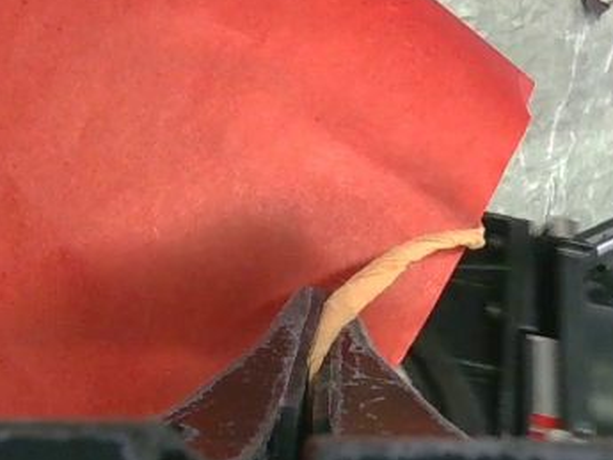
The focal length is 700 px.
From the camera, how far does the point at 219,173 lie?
0.152 m

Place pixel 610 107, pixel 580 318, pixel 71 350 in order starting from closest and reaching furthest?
pixel 71 350
pixel 580 318
pixel 610 107

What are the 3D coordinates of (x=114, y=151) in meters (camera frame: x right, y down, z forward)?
(-0.040, -0.016, 0.149)

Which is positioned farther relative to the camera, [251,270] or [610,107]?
[610,107]

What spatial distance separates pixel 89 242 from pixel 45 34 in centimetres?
4.5

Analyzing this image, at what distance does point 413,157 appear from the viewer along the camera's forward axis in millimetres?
163

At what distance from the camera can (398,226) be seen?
16.0 centimetres

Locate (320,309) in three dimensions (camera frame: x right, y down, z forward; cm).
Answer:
(0.3, 1.5, 13.2)

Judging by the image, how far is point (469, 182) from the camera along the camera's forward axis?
166 millimetres

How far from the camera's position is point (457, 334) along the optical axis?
25.5 cm

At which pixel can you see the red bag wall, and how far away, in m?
(89, 91), 0.149 m

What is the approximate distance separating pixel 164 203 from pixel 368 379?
0.233 feet

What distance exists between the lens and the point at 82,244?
5.76 inches

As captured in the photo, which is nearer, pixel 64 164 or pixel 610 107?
pixel 64 164

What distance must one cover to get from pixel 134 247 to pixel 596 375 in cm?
17.3

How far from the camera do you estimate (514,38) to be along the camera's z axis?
0.534 meters

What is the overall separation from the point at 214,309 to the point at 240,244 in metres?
0.015

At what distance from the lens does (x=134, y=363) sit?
0.483 feet
